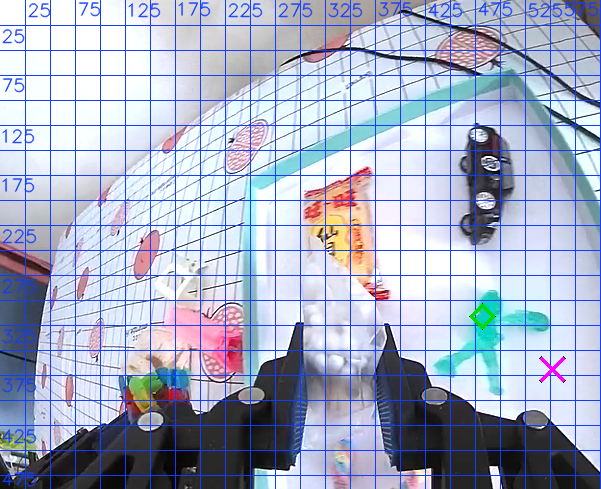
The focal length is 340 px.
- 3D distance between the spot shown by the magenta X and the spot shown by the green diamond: 5.1 cm
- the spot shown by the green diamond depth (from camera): 15.4 cm
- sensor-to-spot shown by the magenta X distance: 12.9 cm
